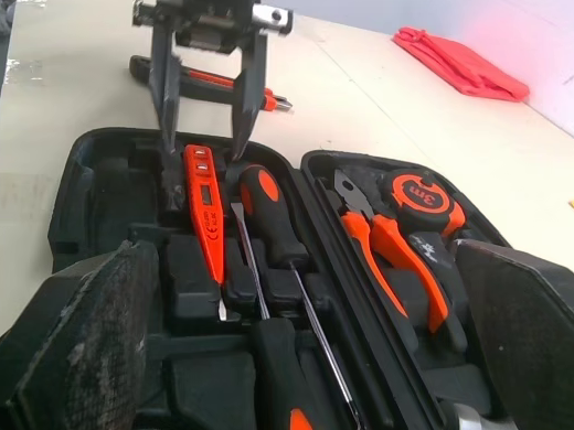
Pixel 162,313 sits 21 cm from the camera.
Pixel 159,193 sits 27 cm from the camera.
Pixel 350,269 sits 25 cm from the camera.
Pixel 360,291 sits 23 cm from the camera.
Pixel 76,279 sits 7 cm from the camera.
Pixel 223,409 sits 17 cm from the camera.
